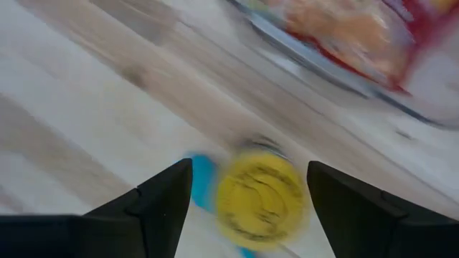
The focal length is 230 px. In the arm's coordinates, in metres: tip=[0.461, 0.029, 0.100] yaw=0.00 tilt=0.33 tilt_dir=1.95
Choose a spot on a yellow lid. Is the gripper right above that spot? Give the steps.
Yellow lid: pixel (259, 201)
Going straight down, the gripper lands at: (252, 168)
Offset right in the image ~ 0.004 m
Offset up in the image ~ -0.015 m
Image right, in the arm's axes = (cos(yaw), sin(yaw)) = (cos(0.00), sin(0.00)) = (1.000, 0.000)
Image up, in the arm's axes = (-sin(yaw), cos(yaw)) = (0.000, 1.000)
Move = offset right * image right + offset up * image up = 0.004 * (1.000, 0.000) + (-0.015) * (0.000, 1.000) = (0.004, -0.015) m
Target = tip + move = (0.461, 0.029) + (0.004, -0.015) = (0.465, 0.014) m
Length of the move = sqrt(0.004**2 + (-0.015)**2) = 0.016 m
Lined up (within 0.02 m)? 0.016 < 0.02, so yes
